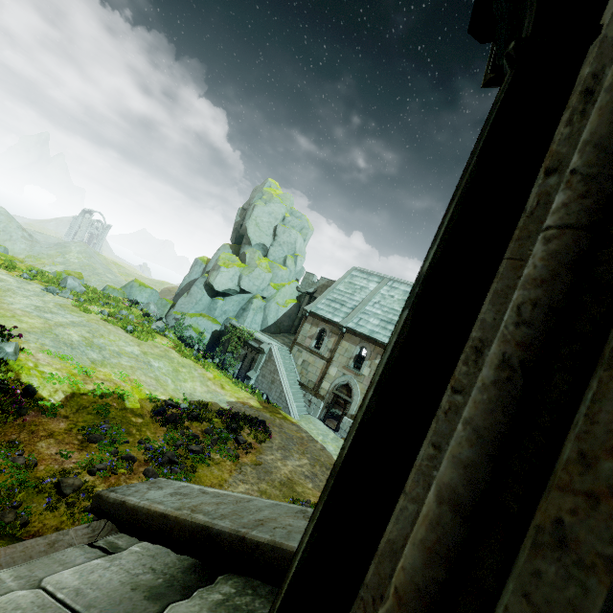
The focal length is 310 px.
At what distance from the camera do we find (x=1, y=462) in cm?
820

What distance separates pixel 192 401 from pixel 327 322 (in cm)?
1212

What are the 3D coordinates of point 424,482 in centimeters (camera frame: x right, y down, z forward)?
(22, 32, 56)

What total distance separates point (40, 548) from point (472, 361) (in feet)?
9.00

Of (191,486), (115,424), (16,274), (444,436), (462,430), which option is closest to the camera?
(462,430)

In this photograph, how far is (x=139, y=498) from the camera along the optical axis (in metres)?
2.24

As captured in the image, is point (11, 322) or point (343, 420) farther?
point (343, 420)

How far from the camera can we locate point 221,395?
2017 cm

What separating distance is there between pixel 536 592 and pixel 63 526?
415 inches

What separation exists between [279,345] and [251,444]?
1235cm

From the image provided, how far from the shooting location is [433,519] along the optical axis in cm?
42

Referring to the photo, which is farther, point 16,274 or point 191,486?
point 16,274

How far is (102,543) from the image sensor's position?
204cm

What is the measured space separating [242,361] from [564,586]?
88.7 feet

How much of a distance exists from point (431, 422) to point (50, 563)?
8.04 feet

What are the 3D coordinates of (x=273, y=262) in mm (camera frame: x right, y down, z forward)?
(-3565, -4701, 33062)

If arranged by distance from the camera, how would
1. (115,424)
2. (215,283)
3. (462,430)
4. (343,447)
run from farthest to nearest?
(215,283) > (115,424) > (343,447) > (462,430)

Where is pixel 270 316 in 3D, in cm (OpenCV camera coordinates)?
(-360, 101, 3070)

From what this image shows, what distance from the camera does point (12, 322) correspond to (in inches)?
550

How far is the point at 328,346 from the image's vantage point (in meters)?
25.1

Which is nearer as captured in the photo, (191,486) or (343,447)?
(343,447)

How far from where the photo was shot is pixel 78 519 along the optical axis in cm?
764

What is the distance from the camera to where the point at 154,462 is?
1096 cm
